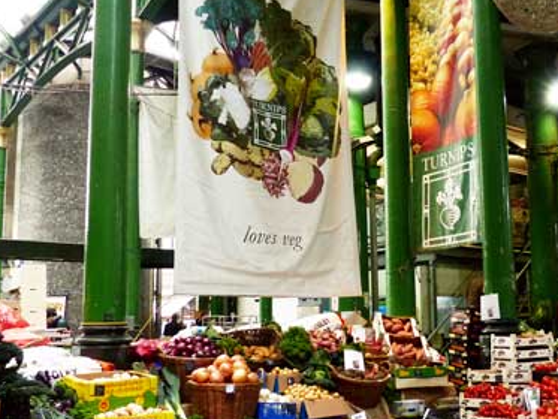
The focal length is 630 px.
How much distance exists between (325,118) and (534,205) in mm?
7480

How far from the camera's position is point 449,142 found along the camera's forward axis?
6328mm

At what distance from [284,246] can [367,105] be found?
34.5 ft

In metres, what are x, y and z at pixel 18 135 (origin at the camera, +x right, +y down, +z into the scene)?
(-7.44, -2.11, 18.85)

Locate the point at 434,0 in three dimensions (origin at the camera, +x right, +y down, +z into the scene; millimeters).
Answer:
(1719, -2302, 6878)

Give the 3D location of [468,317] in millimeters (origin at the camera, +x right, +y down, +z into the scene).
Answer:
(2111, 1205, 6762)

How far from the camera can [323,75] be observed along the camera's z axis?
6.25 meters

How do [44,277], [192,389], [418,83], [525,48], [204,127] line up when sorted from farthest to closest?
[525,48] > [44,277] > [418,83] > [204,127] > [192,389]

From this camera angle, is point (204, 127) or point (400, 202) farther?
point (400, 202)

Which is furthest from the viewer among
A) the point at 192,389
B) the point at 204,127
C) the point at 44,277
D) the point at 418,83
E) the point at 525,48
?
the point at 525,48

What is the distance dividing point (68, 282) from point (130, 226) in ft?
29.6

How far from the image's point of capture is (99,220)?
5287mm

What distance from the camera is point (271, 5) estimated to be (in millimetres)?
5923

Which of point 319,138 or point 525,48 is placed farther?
point 525,48

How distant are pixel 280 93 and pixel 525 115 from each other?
882 centimetres

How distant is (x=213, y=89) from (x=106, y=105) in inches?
36.1

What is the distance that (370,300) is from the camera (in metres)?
12.5

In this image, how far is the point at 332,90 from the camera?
6.29m

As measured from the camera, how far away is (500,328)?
5.92m

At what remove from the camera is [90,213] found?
209 inches

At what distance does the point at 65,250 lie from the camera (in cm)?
768

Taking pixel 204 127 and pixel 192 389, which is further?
pixel 204 127

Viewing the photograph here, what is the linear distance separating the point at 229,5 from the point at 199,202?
1.78 metres
